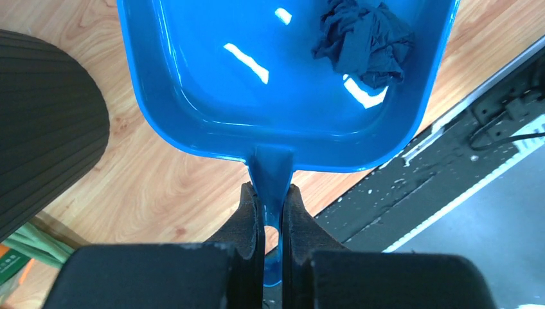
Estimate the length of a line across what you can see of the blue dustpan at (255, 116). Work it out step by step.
True size: about 11.2 cm
Endpoints: (144, 116), (422, 116)
Size in the image = 422 - 144 = 278 px
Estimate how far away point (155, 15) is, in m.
0.114
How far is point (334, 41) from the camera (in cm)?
11.2
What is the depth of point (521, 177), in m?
0.398
